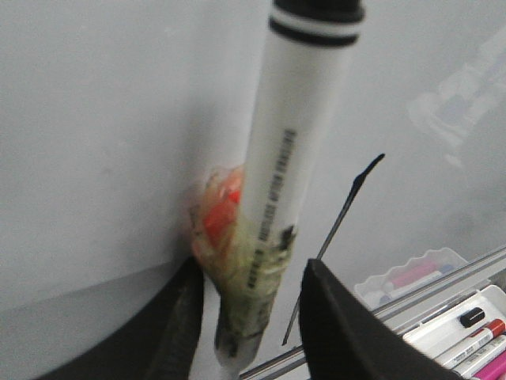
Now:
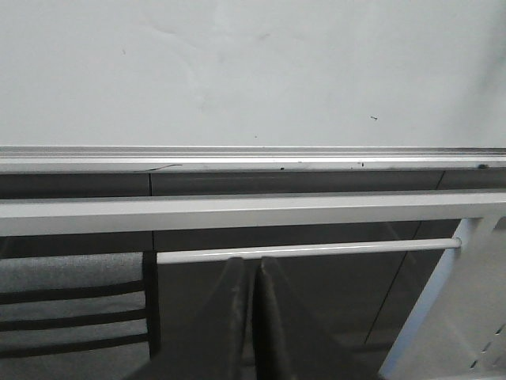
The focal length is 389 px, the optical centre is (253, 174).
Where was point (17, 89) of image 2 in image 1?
out of view
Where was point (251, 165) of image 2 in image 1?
out of view
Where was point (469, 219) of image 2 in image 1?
out of view
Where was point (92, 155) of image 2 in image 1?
out of view
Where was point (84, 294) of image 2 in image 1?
out of view
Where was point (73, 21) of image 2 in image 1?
out of view
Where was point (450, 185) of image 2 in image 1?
out of view
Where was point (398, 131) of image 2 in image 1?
out of view
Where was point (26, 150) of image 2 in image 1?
out of view
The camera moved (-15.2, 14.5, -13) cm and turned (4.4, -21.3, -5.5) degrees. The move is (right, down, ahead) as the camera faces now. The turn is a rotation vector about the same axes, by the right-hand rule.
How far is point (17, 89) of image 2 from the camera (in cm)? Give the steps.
In image 1: out of view, so can't triangulate
Depth by eye: about 22.6 cm
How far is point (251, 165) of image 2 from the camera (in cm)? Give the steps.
In image 1: out of view, so can't triangulate
Depth by eye: about 28.1 cm
